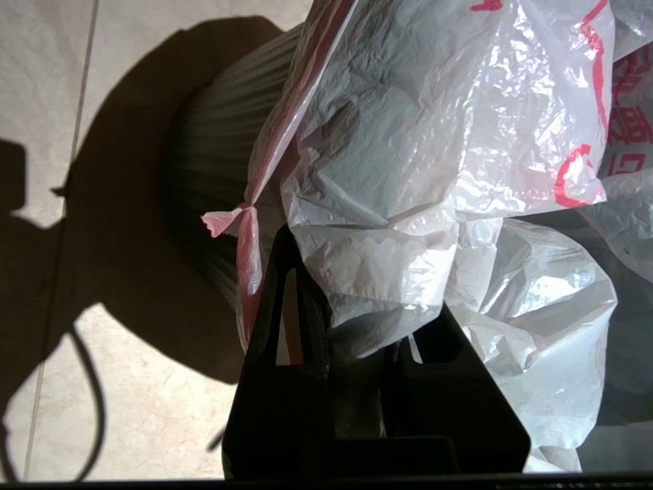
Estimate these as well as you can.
Would the spot at pixel 58,412 be more than 10 in from the camera in this shot? (yes/no) -> Yes.
At what distance from the camera does the spot at pixel 105,184 appear? -> Approx. 13.2 in.
Estimate depth: the spot at pixel 160,22. -> Approx. 13.7 in.
please estimate depth for the spot at pixel 92,361 -> Approx. 13.2 in.
If I drew a straight line from the spot at pixel 92,361 to the spot at pixel 160,22, how long would it be? -> Approx. 10.8 in.
From the camera, how far is the spot at pixel 49,397? -> Approx. 12.7 in.
Please report the distance between the lens and the spot at pixel 181,37. -> Approx. 14.1 in.
In this photo, does the spot at pixel 82,288 lie less than 32 in from the point the shot was taken from? (yes/no) -> Yes.
